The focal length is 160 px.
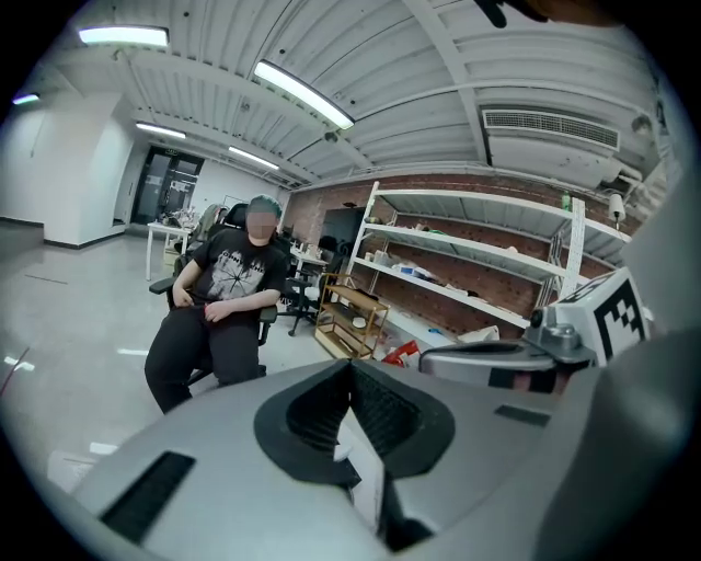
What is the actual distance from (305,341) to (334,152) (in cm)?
338.0

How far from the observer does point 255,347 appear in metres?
0.679

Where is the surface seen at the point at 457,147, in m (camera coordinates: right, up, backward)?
(1.456, 1.767, -1.602)

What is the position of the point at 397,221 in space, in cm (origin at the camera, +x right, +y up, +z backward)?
(71.3, 84.2, -227.6)

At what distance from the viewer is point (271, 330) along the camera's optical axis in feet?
5.591

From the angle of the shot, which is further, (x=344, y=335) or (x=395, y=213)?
(x=395, y=213)

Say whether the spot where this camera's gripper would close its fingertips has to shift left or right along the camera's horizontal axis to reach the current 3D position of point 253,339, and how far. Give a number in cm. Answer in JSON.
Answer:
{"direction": "left", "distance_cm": 46.2}

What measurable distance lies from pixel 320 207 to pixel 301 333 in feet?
10.191

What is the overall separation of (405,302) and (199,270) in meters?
2.103

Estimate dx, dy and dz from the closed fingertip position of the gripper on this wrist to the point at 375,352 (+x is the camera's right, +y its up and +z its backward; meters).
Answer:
(0.278, -0.720, -1.537)

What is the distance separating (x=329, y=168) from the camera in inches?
138.22

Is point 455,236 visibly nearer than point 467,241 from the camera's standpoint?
No

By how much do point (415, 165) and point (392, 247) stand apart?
49.77 inches

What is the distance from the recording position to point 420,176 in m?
2.089

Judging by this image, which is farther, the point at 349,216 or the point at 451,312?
the point at 349,216

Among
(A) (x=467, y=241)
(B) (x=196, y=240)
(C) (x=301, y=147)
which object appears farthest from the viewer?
(C) (x=301, y=147)

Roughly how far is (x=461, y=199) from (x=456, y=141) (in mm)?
1144

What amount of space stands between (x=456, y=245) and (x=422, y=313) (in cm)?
94.9

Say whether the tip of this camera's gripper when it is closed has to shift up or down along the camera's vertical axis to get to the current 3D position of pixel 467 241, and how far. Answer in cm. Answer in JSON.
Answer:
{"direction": "up", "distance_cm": 34.7}

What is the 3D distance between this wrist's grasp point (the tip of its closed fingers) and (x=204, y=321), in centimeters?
87.2

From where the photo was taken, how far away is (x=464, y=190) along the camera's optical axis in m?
1.638

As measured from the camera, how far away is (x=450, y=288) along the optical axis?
1338mm

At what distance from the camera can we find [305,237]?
13.541 ft

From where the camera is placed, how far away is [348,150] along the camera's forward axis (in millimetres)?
2424

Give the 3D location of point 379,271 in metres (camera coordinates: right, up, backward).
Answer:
(0.466, 0.123, -2.412)

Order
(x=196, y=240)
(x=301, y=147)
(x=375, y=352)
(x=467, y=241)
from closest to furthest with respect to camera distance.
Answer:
(x=467, y=241), (x=375, y=352), (x=196, y=240), (x=301, y=147)

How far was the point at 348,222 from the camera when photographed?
236.3 cm
